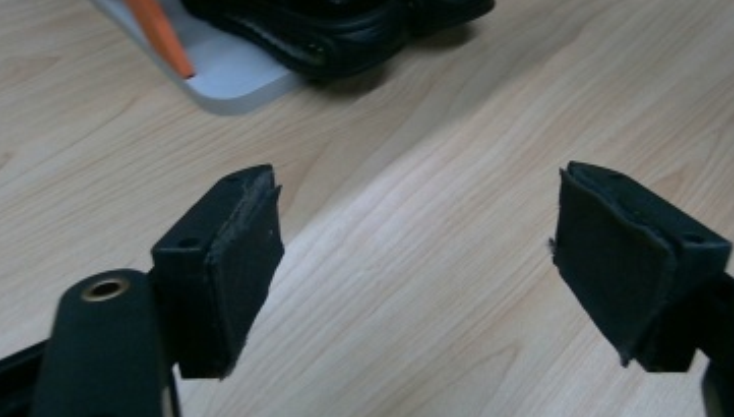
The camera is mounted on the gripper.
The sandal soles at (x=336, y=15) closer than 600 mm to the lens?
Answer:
yes
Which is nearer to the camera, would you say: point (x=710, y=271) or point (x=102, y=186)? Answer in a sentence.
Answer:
It's point (x=710, y=271).
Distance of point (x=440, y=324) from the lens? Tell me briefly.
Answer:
Depth: 179 mm.
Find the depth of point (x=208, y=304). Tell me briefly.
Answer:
76 mm from the camera.
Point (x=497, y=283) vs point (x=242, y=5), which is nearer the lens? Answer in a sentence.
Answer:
Point (x=497, y=283) is the nearer one.
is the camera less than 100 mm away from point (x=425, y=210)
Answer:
no
